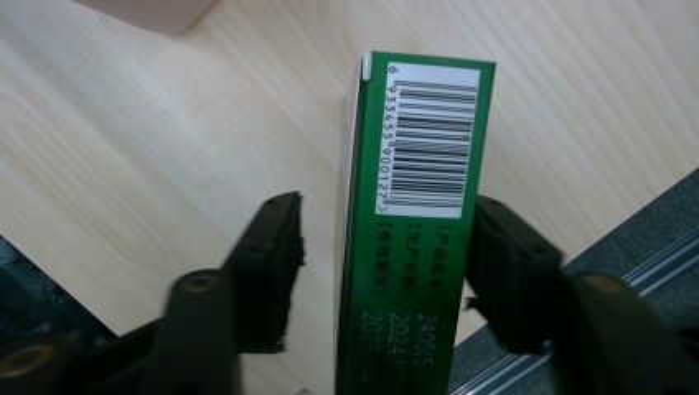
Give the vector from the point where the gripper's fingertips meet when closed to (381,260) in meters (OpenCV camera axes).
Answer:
(-0.002, 0.007, -0.035)

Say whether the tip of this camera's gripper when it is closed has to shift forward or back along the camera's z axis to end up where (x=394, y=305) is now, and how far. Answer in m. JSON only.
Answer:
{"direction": "back", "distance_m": 0.032}

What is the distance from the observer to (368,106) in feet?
0.225

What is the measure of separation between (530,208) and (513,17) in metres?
0.113

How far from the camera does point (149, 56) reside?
0.204 metres

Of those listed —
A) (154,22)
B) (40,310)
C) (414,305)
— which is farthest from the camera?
(40,310)

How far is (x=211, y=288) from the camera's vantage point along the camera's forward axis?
6.7cm

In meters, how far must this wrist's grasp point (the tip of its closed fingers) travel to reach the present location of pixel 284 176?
0.119

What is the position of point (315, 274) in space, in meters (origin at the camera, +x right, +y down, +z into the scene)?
(-0.022, 0.050, 0.234)

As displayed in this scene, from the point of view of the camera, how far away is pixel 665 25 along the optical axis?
201 mm

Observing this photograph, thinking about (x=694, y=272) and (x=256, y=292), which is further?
(x=694, y=272)

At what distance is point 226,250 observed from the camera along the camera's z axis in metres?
0.230

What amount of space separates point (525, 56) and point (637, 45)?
0.064m

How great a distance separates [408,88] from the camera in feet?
0.202

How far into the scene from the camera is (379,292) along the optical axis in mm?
79

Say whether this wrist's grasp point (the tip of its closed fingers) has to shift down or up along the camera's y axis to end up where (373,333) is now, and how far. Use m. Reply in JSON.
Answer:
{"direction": "down", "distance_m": 0.023}

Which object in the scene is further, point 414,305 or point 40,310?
point 40,310

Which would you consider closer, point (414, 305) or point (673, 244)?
point (414, 305)

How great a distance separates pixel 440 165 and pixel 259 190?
0.166 metres

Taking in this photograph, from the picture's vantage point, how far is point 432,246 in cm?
7.4

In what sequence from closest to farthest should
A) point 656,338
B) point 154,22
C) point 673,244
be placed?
point 656,338, point 154,22, point 673,244

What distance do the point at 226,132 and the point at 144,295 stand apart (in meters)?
0.124

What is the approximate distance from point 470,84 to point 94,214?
24.8 cm

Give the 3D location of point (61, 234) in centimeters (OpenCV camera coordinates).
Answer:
(-18.3, 2.4, 22.7)

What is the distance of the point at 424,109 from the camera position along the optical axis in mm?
62

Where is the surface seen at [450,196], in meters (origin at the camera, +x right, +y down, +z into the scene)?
(0.020, 0.000, 0.072)
